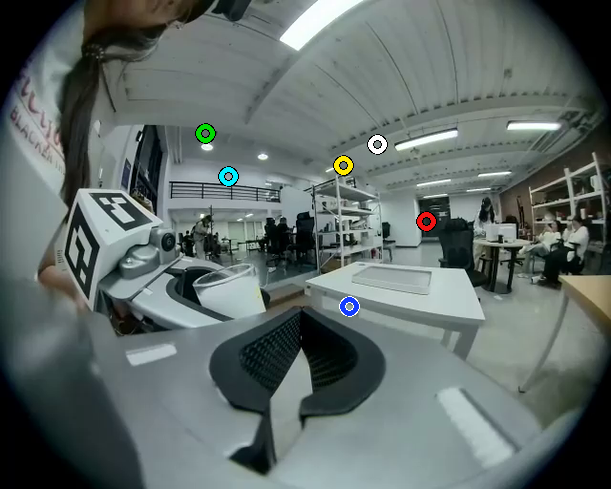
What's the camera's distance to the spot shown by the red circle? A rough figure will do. 16 feet.
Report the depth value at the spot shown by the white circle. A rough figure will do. 8 feet.
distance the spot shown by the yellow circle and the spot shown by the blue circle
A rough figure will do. 10 feet.
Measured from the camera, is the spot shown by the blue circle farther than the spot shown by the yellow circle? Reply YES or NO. NO.
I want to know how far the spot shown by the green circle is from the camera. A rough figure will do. 12 feet.
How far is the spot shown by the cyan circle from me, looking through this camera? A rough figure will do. 19 feet.
